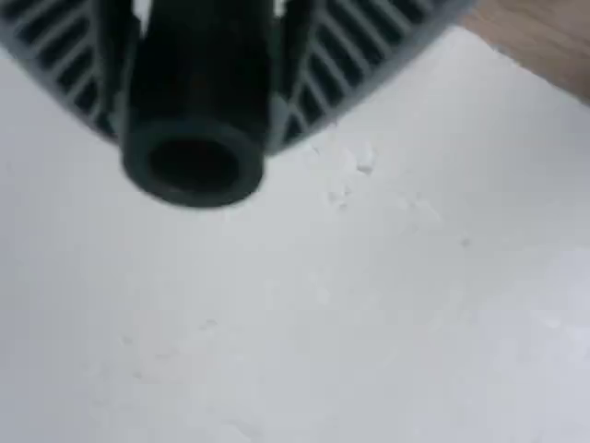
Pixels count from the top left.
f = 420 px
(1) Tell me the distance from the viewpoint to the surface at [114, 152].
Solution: That's 27.0 centimeters.
